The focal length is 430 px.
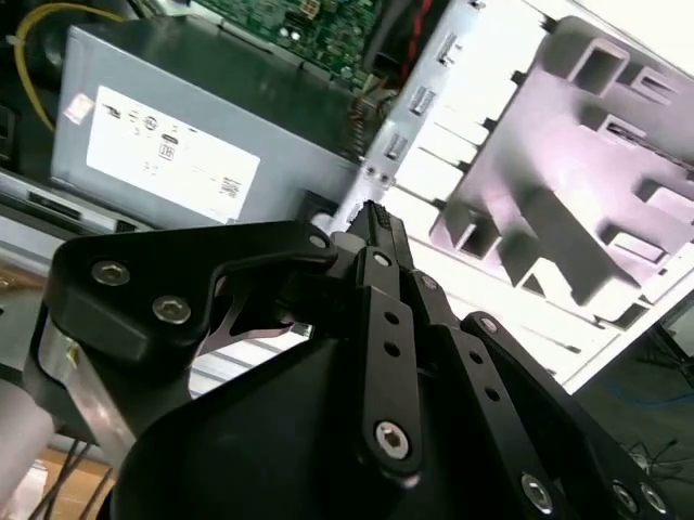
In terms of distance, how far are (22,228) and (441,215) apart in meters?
0.306

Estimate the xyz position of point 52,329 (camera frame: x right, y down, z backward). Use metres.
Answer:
(-0.053, 0.013, -0.077)

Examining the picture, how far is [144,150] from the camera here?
21.0cm

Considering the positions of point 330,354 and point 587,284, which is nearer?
point 330,354

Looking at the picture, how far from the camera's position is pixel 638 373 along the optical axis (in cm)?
161.3

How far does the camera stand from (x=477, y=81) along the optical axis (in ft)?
1.087

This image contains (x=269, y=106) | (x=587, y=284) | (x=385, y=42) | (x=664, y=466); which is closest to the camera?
(x=385, y=42)

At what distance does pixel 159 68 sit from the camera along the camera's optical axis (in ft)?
0.626

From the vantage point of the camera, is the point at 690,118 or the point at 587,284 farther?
the point at 690,118

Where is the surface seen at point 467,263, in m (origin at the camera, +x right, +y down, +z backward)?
(0.119, 0.007, -0.417)

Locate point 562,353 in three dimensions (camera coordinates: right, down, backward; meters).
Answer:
(0.241, 0.108, -0.474)

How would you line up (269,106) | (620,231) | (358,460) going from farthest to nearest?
(620,231), (269,106), (358,460)

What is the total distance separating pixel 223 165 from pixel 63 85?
79mm

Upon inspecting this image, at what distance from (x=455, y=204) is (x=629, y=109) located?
149 mm

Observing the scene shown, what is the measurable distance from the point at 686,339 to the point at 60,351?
1.695m

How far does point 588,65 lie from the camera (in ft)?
0.997

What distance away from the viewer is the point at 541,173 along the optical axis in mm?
361

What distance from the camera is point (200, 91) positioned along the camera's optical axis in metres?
0.195

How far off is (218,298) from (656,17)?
14.60 inches

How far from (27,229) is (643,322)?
534mm

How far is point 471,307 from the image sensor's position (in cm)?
44.5

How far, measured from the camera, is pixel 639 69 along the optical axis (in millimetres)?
297

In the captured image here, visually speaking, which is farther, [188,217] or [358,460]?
[188,217]
